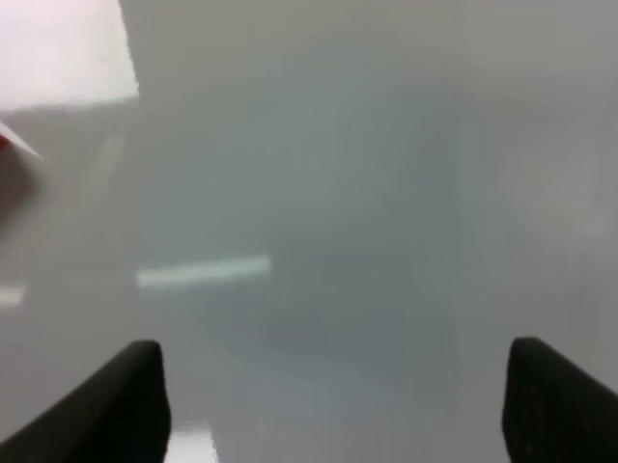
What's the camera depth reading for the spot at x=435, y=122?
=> 30.0 centimeters.
